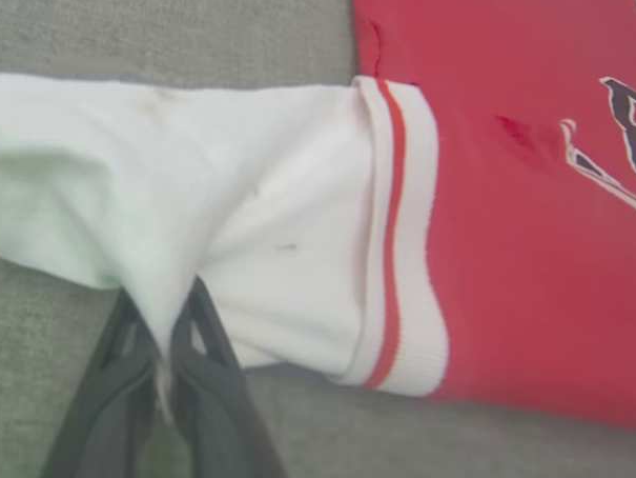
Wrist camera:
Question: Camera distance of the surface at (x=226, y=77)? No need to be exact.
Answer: Somewhere near 7 in.

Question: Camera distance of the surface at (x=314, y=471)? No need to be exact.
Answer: Somewhere near 5 in.

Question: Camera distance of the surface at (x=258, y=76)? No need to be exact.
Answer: Somewhere near 7 in.

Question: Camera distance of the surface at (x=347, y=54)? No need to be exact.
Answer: Somewhere near 8 in.

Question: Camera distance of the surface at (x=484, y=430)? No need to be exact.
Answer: Somewhere near 6 in.

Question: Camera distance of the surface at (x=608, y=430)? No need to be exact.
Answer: Somewhere near 7 in.

